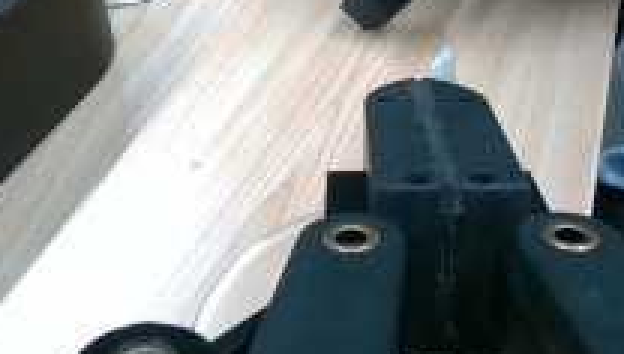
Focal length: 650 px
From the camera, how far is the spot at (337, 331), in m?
0.064 m
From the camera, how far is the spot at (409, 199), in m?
0.088 m
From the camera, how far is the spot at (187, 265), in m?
0.243 m
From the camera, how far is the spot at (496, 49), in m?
0.330 m
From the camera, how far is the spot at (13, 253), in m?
0.244 m
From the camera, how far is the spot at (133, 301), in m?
0.234 m
